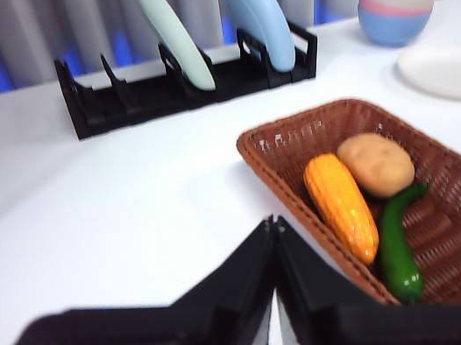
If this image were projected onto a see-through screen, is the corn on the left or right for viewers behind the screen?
left
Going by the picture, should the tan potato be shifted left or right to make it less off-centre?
left
